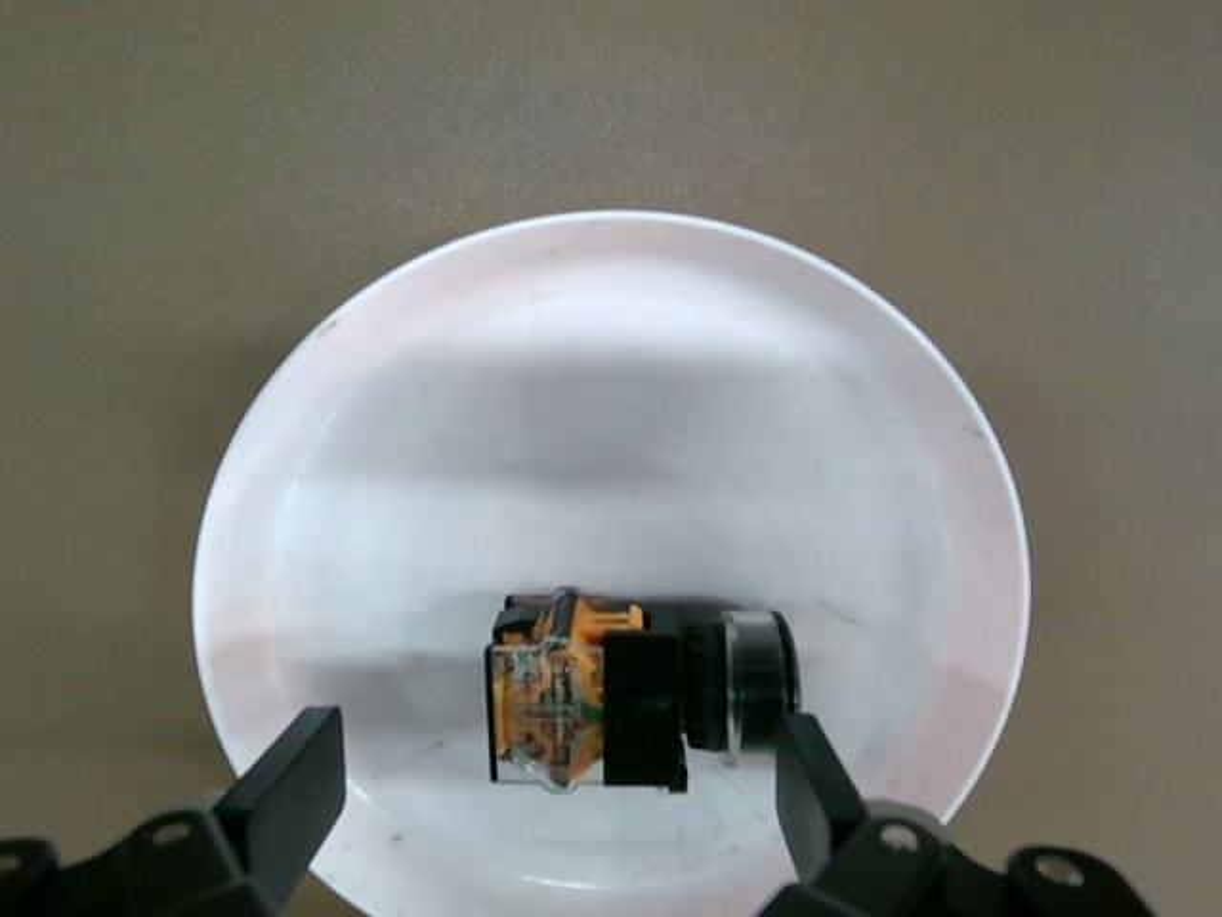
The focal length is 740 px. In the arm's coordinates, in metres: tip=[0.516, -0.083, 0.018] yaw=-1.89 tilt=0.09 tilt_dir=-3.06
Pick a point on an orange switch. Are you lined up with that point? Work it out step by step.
Orange switch: pixel (611, 696)
Spot straight below the gripper: (567, 731)
Error right in the image ≈ 0.010 m
Error up in the image ≈ 0.012 m
Image right, in the arm's axes = (cos(yaw), sin(yaw)) = (cos(-1.89), sin(-1.89)) = (-0.314, -0.949)
Image up, in the arm's axes = (-sin(yaw), cos(yaw)) = (0.949, -0.314)
Move = error right * image right + error up * image up = 0.010 * (-0.314, -0.949) + 0.012 * (0.949, -0.314) = (0.008, -0.013) m
New position = tip + move = (0.516, -0.083) + (0.008, -0.013) = (0.524, -0.096) m
Distance to move = sqrt(0.008^2 + (-0.013)^2) = 0.015 m
Lined up (within 0.02 m)? 0.015 < 0.02, so yes
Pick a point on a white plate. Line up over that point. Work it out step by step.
White plate: pixel (573, 381)
Spot straight below the gripper: (567, 731)
Error right in the image ≈ 0.003 m
Error up in the image ≈ 0.076 m
Image right, in the arm's axes = (cos(yaw), sin(yaw)) = (cos(-1.89), sin(-1.89)) = (-0.314, -0.949)
Image up, in the arm's axes = (-sin(yaw), cos(yaw)) = (0.949, -0.314)
Move = error right * image right + error up * image up = 0.003 * (-0.314, -0.949) + 0.076 * (0.949, -0.314) = (0.071, -0.027) m
New position = tip + move = (0.516, -0.083) + (0.071, -0.027) = (0.587, -0.110) m
Distance to move = sqrt(0.071^2 + (-0.027)^2) = 0.076 m
Lined up before moving (within 0.02 m)? 0.076 >= 0.02, so no
